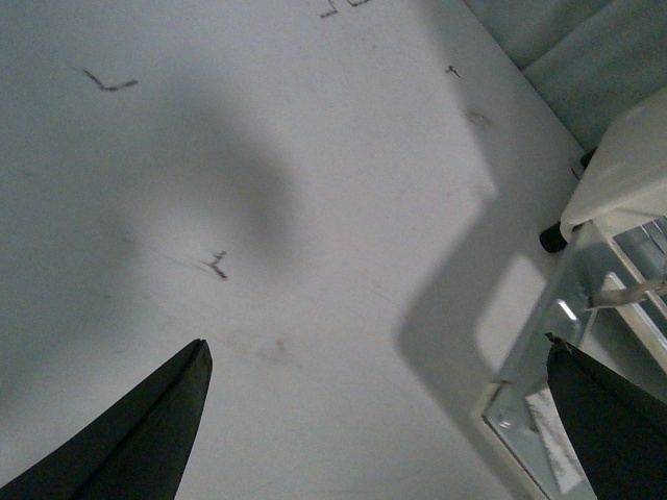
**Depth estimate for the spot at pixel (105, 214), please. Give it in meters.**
Depth: 0.165 meters.

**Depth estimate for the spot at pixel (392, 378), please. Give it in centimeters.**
Its depth is about 19.9 centimeters.

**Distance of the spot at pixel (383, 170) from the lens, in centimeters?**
It's about 26.0 centimeters away.

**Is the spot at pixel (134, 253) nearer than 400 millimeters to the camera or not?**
Yes.

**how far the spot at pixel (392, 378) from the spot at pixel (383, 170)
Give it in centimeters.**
Somewhere around 12.8 centimeters.

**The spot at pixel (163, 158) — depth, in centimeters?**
Around 18.6 centimeters.

